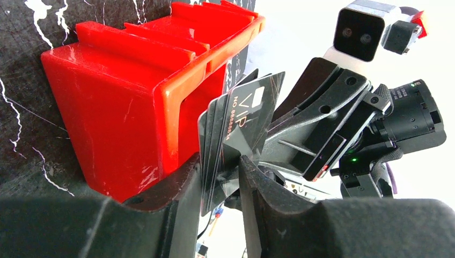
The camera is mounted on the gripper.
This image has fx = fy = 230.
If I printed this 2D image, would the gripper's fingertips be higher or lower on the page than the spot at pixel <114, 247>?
Higher.
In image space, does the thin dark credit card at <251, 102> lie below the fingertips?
No.
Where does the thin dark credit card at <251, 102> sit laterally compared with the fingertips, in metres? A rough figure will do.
Right 0.02 metres.
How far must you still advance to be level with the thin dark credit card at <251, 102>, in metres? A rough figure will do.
0.01 metres.
